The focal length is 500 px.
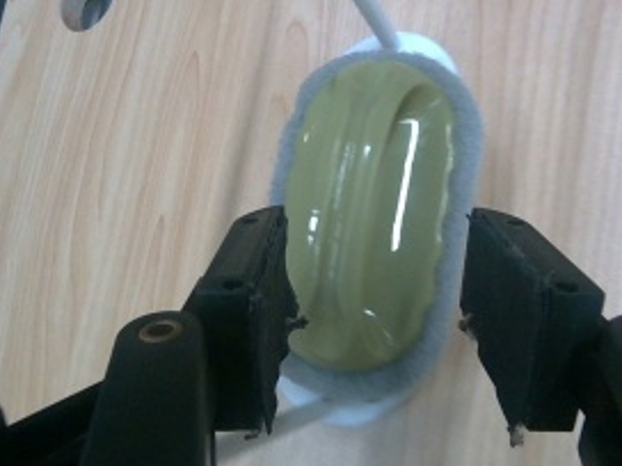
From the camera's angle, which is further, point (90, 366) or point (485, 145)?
point (90, 366)

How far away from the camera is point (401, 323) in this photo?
169mm

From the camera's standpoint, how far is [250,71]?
27.3cm

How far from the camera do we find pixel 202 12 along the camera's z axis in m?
0.295

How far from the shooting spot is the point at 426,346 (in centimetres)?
17.5

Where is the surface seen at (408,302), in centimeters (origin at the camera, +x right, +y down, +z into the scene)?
(3.3, 2.4, 16.9)

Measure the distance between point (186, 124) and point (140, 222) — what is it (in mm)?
62

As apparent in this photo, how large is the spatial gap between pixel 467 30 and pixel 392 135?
9.6 cm

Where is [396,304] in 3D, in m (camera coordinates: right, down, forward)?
(0.029, 0.025, 0.168)

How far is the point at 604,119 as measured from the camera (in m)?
0.197

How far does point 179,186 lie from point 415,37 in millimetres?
148

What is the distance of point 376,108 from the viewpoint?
16.8cm

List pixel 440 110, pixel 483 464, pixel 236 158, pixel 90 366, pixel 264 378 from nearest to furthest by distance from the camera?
pixel 264 378, pixel 440 110, pixel 483 464, pixel 236 158, pixel 90 366

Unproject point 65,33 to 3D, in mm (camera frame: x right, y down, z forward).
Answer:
(-167, -137, 344)

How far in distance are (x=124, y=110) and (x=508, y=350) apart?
28.6 centimetres

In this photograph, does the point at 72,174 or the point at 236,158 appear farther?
the point at 72,174

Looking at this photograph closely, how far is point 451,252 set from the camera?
17.5cm

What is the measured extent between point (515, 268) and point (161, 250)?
0.232 meters

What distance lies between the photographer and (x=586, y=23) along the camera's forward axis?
0.675 ft

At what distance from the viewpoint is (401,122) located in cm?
16.8

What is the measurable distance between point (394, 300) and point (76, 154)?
24.5 centimetres

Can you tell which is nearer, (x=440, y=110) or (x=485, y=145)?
(x=440, y=110)

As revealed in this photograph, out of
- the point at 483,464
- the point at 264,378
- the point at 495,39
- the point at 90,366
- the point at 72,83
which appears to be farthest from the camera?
the point at 72,83
